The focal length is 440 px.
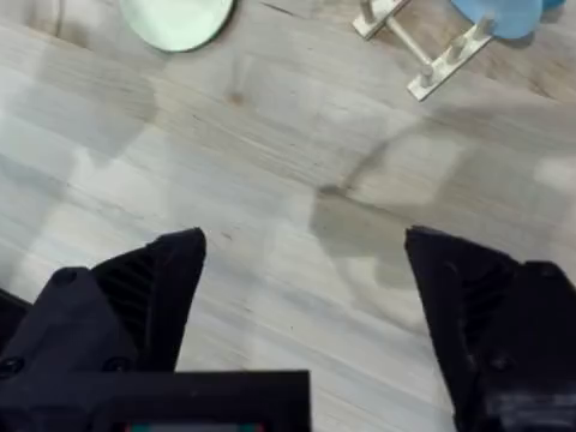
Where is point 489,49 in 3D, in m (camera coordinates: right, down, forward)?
(0.159, -0.132, 0.340)

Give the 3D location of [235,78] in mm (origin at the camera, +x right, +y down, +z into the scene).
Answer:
(-47, -125, 399)

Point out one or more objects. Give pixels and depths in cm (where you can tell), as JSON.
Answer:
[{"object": "blue plate", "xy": [498, 15]}, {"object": "rack", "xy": [427, 51], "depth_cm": 35.2}]

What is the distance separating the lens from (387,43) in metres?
0.36

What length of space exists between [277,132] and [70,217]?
24.7cm

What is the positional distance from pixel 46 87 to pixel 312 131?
281 mm

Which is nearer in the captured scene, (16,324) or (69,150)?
(69,150)

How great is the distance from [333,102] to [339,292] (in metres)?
0.17

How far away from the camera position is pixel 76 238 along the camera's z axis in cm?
47.7

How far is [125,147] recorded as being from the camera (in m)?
0.44

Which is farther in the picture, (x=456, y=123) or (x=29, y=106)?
(x=29, y=106)

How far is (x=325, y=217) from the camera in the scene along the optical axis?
1.310 feet

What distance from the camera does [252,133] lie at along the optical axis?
404 millimetres

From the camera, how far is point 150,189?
17.41 inches

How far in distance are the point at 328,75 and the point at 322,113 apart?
0.03 m

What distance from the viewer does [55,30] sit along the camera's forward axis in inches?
17.31

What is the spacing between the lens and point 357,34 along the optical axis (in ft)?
1.20

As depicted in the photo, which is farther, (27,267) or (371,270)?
(27,267)
